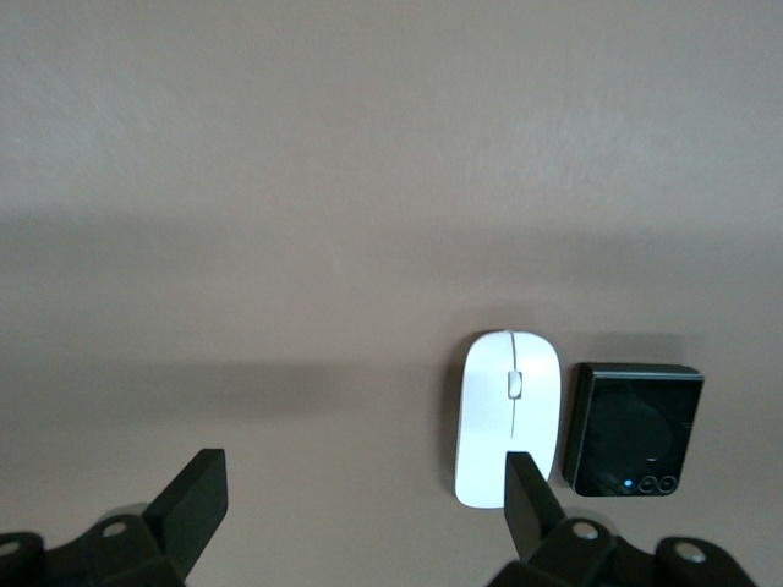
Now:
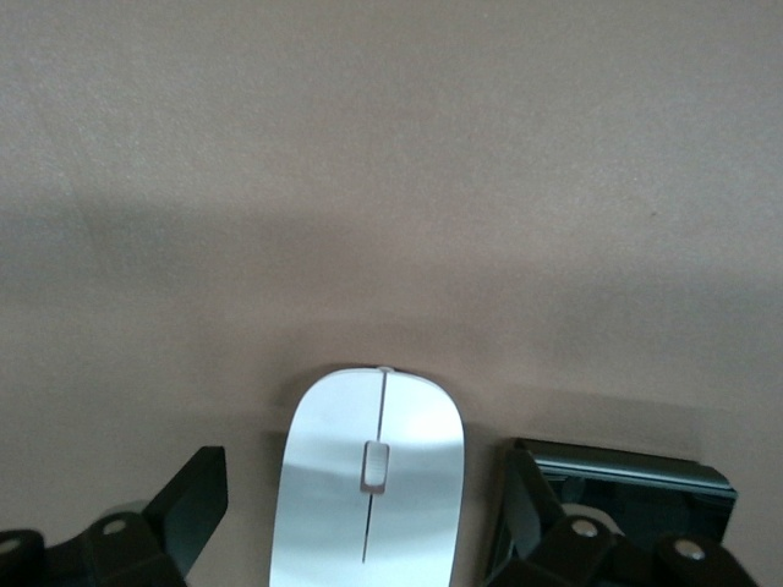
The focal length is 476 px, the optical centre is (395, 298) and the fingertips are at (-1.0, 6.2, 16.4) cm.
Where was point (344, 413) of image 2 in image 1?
[494, 358]
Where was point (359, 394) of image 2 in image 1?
[500, 346]
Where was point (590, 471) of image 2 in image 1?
[624, 374]
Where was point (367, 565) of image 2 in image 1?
[514, 439]
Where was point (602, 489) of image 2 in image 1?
[631, 384]
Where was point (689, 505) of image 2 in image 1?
[679, 387]
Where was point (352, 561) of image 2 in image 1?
[506, 438]
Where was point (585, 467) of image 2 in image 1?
[621, 373]
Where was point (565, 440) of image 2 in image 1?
[608, 360]
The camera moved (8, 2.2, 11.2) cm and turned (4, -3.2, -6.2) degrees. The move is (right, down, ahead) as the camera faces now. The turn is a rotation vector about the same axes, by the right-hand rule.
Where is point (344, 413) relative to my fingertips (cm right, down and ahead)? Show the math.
In image 1: (494, 358)
Lens distortion: small
With the camera's turn undone = (494, 358) rotated by (-4, 3.2, 6.2) degrees = (514, 405)
Parallax in x = 514 - 344 = 170 px
Pixels from centre = 514 - 395 = 119 px
Depth = (focal length * move right - pixels from centre * move ahead) / parallax = (476 * 8 - 119 * 11.2) / 170 = (3808 - 1332.8) / 170 = 2475.2 / 170 = 14.6 cm
Right of the camera = (x - centre x) * depth / focal length = (344 - 395) * 14.6 / 476 = -1.6 cm
Down from the camera = (y - centre y) * depth / focal length = (413 - 298) * 14.6 / 476 = 3.5 cm
From the fingertips = (right, down, depth) - fingertips = (-1.6, 3.5, 14.6) - (-1.0, 6.2, 16.4) = (-0.6, -2.7, -1.8) cm
Would closing now pinch that exact spot? no
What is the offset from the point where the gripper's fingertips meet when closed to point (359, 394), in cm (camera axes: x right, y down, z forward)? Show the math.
In image 1: (500, 346)
Lens distortion: small
With the camera's turn undone = (500, 346) rotated by (-4, 3.2, 6.2) degrees = (522, 394)
Parallax in x = 522 - 359 = 163 px
Pixels from centre = 522 - 395 = 127 px
Depth = (focal length * move right - pixels from centre * move ahead) / parallax = (476 * 8 - 127 * 11.2) / 163 = (3808 - 1422.4) / 163 = 2385.6 / 163 = 14.6 cm
Right of the camera = (x - centre x) * depth / focal length = (359 - 395) * 14.6 / 476 = -1.1 cm
Down from the camera = (y - centre y) * depth / focal length = (394 - 298) * 14.6 / 476 = 2.9 cm
From the fingertips = (right, down, depth) - fingertips = (-1.1, 2.9, 14.6) - (-1.0, 6.2, 16.4) = (-0.1, -3.3, -1.8) cm
Would closing now pinch that exact spot? no
